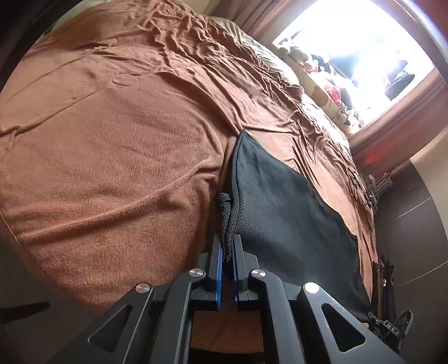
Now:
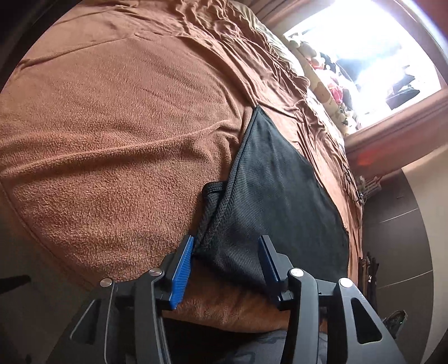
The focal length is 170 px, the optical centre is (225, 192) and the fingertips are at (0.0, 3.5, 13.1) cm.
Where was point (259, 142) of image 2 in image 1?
[246, 166]
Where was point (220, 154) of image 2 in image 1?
[199, 198]
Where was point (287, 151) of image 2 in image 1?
[276, 169]
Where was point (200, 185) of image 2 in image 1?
[178, 233]
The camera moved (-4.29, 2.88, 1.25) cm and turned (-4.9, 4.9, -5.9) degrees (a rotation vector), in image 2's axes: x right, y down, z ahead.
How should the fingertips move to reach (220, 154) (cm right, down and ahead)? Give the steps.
In image 1: (199, 198)
Lens distortion: small
Without the rotation = (199, 198) rotated by (4.9, -4.9, 5.9) degrees = (184, 180)
Shift in x = 184 − 220 = -36 px
Pixels from centre = 184 − 225 = -41 px
Depth = (focal length × move right − pixels from centre × move ahead) ÷ shift = (170 × (-4.29) − (-41) × 1.25) ÷ (-36) = (-729.3 − (-51.25)) ÷ (-36) = -678.05 ÷ (-36) = 18.8 cm
Right of the camera = (x − centre x) × depth ÷ focal length = (220 − 225) × 18.8 ÷ 170 = -0.6 cm
Down from the camera = (y − centre y) × depth ÷ focal length = (154 − 192) × 18.8 ÷ 170 = -4.2 cm
From the fingertips = (right, down, depth) − fingertips = (-0.6, -4.2, 18.8) − (0.0, 3.5, 13.1) = (-0.6, -7.7, 5.7) cm
Would the fingertips close on that exact spot? no
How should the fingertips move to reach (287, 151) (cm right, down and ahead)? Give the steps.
In image 1: (276, 169)
Lens distortion: too large to triangulate
Estimated depth ≈ 29.6 cm
Right of the camera ≈ 11.5 cm
Down from the camera ≈ -7.7 cm
From the fingertips = (right, down, depth) − fingertips = (11.5, -7.7, 29.6) − (0.0, 3.5, 13.1) = (11.5, -11.2, 16.5) cm
Would the fingertips close on that exact spot? no
